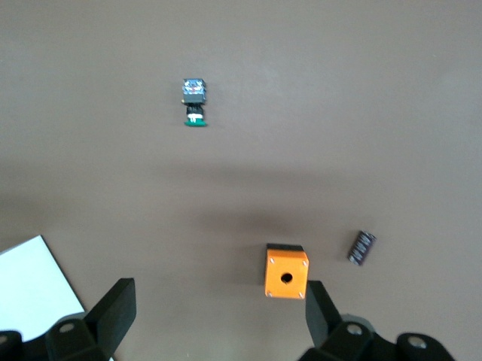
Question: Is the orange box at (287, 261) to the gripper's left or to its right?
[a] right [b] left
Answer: a

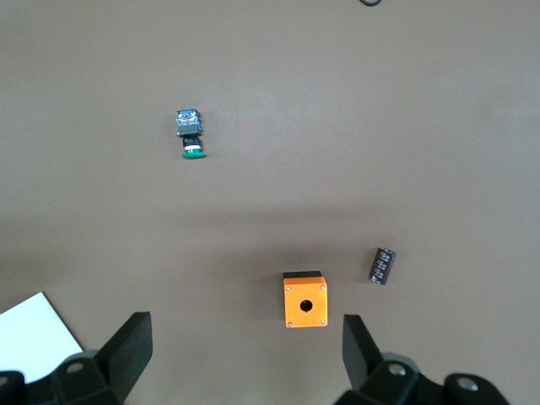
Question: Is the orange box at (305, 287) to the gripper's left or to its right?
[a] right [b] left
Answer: a

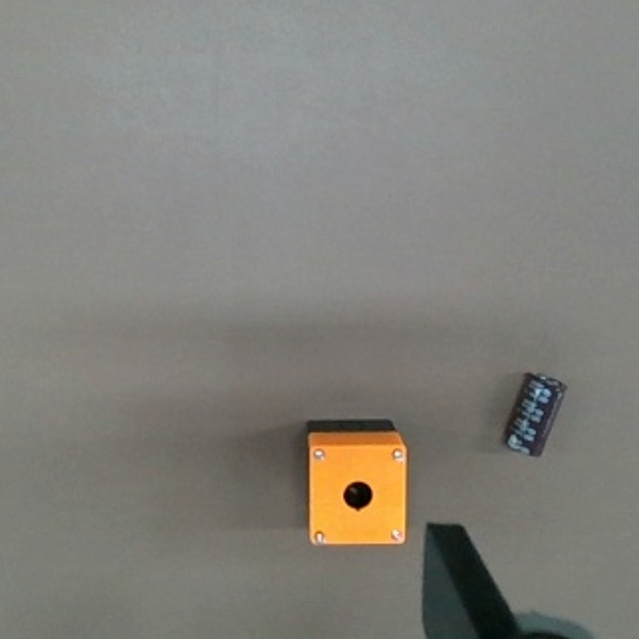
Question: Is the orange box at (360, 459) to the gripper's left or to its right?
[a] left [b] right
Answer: b

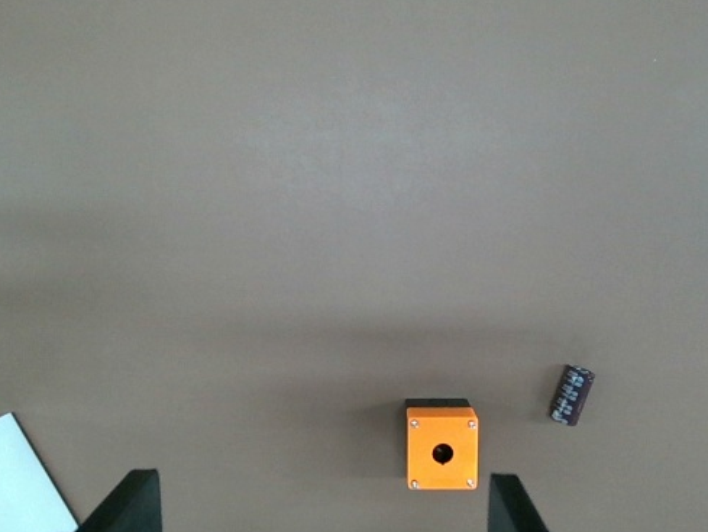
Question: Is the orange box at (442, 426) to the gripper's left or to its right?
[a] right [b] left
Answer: a

